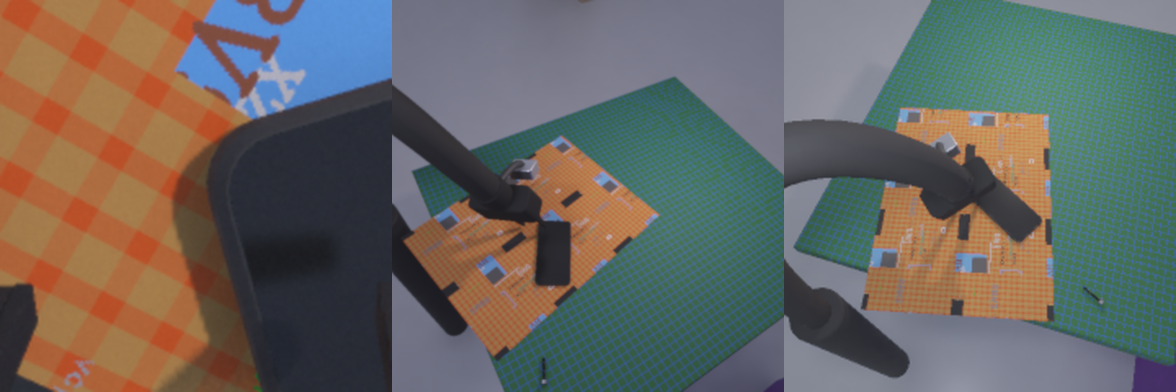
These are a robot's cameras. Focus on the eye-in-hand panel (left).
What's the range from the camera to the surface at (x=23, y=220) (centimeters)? 13.7 cm.
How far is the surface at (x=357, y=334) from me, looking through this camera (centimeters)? 14.1 cm.
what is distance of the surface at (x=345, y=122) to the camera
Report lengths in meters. 0.135 m.
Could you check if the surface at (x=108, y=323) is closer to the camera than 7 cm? No.
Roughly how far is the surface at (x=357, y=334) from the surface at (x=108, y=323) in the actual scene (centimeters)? 3.7 cm.
